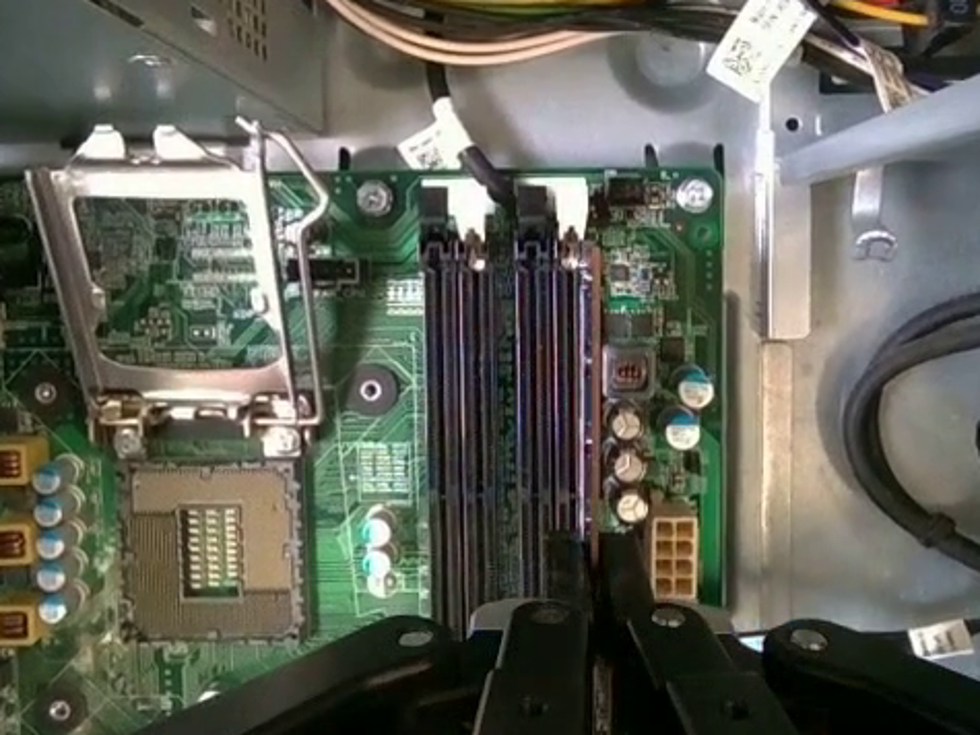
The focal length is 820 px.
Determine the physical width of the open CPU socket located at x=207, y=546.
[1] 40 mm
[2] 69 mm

[1] 40 mm

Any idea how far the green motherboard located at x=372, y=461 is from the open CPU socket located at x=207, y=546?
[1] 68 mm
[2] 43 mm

[2] 43 mm

